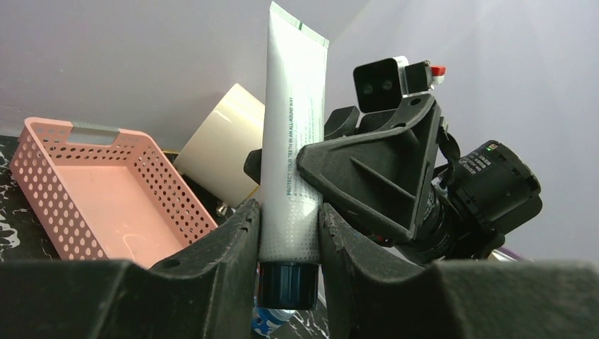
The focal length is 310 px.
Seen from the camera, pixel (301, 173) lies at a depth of 0.14 m.
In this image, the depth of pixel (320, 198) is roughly 0.15 m.
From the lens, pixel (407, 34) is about 0.75 m away.
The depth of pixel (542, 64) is 0.63 m.
